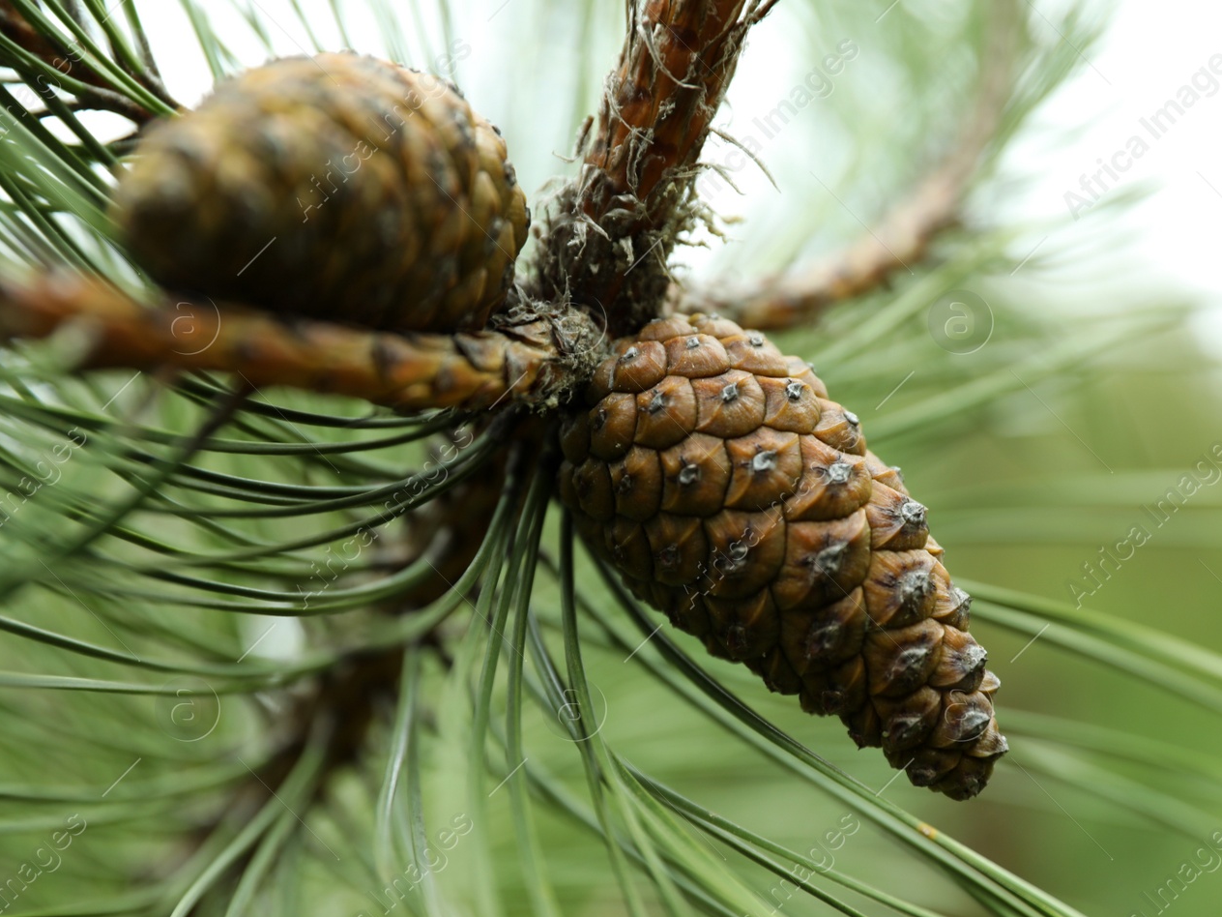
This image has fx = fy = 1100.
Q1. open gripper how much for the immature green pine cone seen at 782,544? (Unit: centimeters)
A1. about 2.6 cm

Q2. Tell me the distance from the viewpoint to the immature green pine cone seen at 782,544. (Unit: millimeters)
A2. about 110 mm

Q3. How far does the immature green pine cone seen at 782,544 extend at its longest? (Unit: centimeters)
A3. about 5.7 cm

